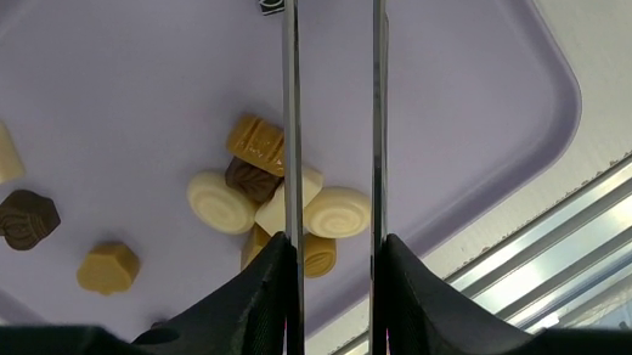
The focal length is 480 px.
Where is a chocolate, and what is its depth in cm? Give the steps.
Pixel: (27, 217)
Opposite edges: (5, 238), (45, 198)
Size in pixels = √((45 - 5)² + (238 - 198)²) = 57 px
Real size ≈ 2.5 cm
Depth = focal length · real size / size in pixels = 480 · 2.5 / 57 = 21.1 cm
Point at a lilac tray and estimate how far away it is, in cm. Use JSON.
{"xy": [119, 52], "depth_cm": 21.2}
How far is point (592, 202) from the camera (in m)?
0.270
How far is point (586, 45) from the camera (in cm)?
23.2
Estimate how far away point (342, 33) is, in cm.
21.8
